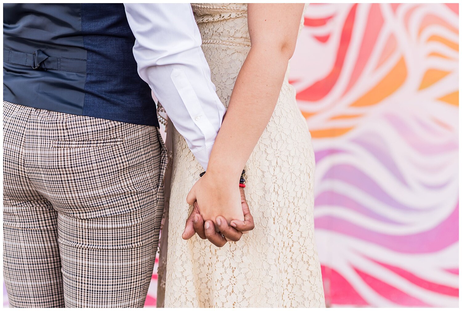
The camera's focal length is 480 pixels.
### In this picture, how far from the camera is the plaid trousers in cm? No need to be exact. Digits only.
105

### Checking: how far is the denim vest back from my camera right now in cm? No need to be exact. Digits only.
102

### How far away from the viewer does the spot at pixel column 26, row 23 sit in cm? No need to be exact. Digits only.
102

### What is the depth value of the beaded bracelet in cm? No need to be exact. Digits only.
104

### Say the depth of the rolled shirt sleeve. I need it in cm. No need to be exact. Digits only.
94

